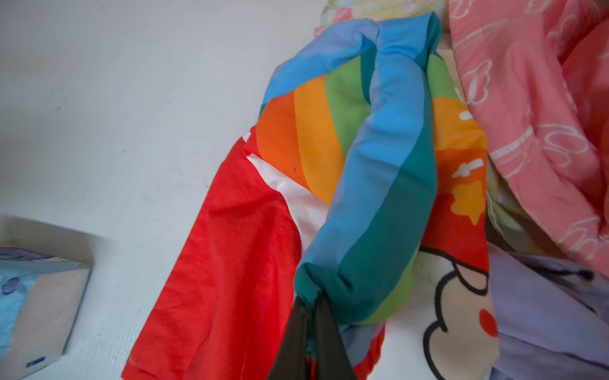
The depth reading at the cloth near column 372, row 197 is 113mm.
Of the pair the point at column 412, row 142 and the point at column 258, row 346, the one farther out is the point at column 258, row 346.
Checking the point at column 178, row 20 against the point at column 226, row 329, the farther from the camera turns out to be the point at column 178, row 20.
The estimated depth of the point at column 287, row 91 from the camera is 244mm.
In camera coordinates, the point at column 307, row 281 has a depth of 89mm.
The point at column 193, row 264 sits 242mm from the camera.
